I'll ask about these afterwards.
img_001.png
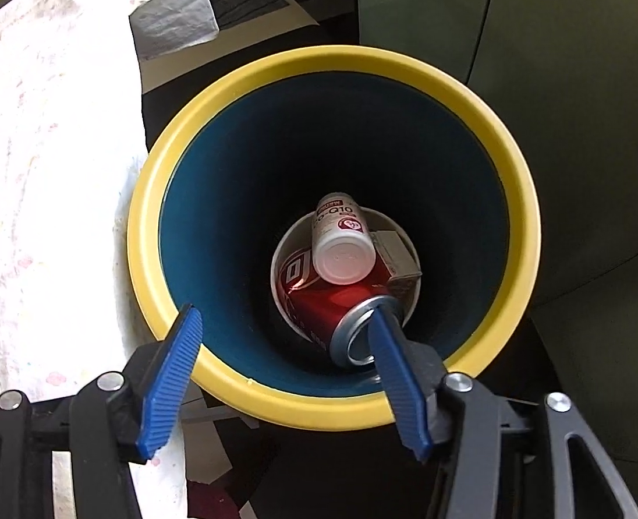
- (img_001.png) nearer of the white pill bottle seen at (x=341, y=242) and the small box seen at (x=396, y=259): the white pill bottle
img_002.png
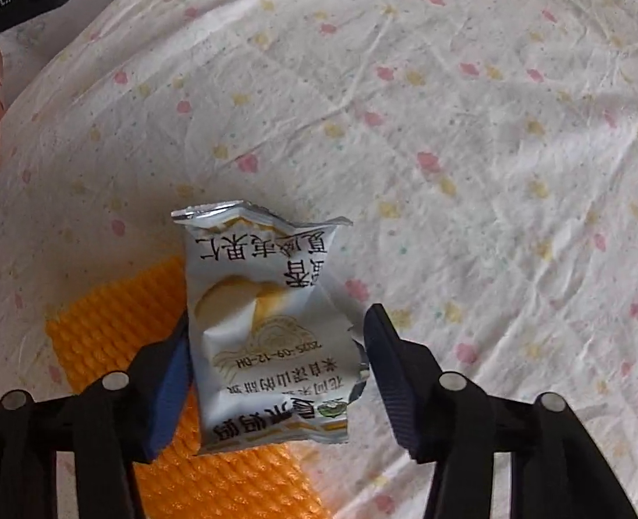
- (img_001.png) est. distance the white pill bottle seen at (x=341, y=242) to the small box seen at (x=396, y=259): 6.8 cm
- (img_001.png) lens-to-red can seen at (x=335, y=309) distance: 25.3 cm
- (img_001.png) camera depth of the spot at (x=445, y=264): 26.7 cm
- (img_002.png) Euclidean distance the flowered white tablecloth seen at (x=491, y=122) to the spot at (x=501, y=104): 1.3 cm
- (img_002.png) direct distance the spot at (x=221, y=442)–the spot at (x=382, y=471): 6.6 cm
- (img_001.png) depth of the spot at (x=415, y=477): 68.9 cm
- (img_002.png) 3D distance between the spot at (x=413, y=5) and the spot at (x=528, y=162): 10.5 cm
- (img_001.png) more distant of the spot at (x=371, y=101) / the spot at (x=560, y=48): the spot at (x=560, y=48)
